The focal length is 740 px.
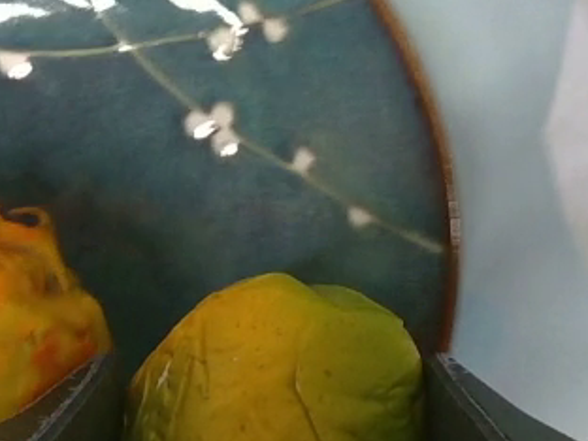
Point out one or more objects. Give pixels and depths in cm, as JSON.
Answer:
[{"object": "dark blue plate", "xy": [234, 0], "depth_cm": 18.5}]

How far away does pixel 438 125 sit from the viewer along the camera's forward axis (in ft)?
0.597

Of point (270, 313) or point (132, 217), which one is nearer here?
point (270, 313)

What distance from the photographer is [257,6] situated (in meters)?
0.184

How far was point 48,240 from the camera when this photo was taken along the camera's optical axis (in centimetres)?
14.1

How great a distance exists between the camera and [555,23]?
7.47 inches

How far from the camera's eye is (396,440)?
0.123m

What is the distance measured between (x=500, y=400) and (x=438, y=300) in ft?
0.219

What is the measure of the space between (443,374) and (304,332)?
2.8cm

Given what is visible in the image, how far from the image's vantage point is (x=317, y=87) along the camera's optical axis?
182mm

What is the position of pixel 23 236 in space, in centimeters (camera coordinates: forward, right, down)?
(13.6, -5.0, 0.3)

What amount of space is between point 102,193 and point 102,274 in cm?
2.1

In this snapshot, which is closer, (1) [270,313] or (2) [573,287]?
(1) [270,313]

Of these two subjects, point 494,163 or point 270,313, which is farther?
point 494,163

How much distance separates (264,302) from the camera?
127 millimetres

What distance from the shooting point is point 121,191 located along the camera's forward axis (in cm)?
19.7

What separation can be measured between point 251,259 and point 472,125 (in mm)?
65

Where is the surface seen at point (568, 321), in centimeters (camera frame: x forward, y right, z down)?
(19.1, 7.0, 2.6)
